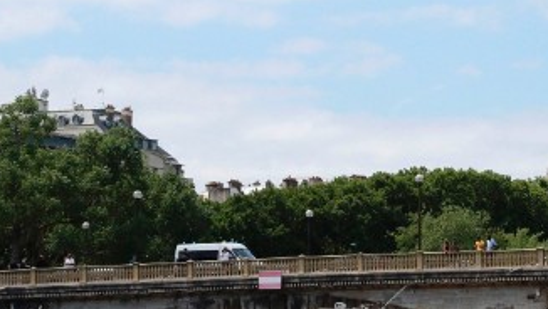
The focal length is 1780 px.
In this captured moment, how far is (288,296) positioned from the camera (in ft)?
250

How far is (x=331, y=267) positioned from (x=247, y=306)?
426 centimetres

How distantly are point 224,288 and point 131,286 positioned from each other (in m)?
5.04

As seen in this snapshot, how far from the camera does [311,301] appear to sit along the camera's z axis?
7570 centimetres

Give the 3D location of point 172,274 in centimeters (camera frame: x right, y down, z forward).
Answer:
(-452, 536, 7993)

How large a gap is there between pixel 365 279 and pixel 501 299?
613cm

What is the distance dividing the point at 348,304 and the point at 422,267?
4.24 metres

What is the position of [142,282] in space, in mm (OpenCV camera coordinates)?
(-5843, 5721, 79788)

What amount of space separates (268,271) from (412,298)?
6679mm

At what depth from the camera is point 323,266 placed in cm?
7624

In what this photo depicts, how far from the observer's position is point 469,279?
71164 millimetres

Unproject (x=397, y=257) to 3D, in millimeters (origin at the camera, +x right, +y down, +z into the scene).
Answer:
(5113, 4290, 73602)

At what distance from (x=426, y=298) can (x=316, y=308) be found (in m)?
4.88

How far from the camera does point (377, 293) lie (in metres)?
74.1

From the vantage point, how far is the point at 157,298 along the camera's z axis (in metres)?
80.4

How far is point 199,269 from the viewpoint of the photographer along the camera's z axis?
3113 inches

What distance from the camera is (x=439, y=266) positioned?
7295cm

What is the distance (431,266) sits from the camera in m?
73.4
